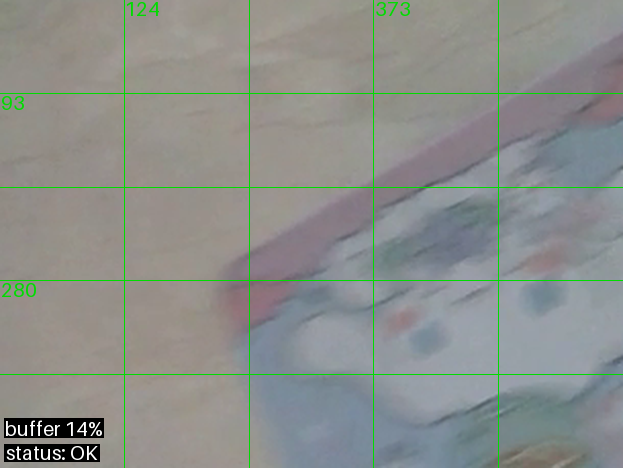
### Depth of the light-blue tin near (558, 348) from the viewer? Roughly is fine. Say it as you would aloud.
eight inches

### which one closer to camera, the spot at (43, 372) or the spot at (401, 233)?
the spot at (401, 233)

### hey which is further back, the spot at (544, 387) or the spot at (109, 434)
the spot at (109, 434)

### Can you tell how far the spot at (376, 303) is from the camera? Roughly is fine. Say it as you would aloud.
nine inches

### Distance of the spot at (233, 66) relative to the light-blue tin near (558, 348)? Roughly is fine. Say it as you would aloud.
eight inches

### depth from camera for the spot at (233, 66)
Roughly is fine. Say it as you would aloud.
fourteen inches

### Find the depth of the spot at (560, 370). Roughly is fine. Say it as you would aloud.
eight inches

